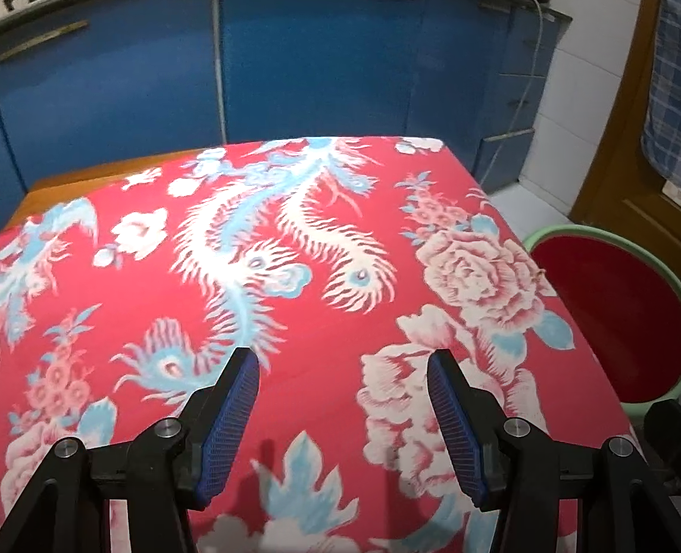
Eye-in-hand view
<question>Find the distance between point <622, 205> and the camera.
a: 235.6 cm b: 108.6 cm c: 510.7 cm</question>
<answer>b</answer>
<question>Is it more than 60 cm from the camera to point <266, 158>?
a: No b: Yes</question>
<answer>a</answer>
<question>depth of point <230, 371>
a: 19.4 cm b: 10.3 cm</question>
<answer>b</answer>
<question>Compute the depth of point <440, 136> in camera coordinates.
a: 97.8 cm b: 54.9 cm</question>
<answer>a</answer>
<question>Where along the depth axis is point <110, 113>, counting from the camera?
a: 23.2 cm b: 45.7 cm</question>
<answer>b</answer>
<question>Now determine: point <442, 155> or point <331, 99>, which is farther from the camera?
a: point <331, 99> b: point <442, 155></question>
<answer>a</answer>
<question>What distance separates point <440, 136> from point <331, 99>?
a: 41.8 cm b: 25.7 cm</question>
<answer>a</answer>
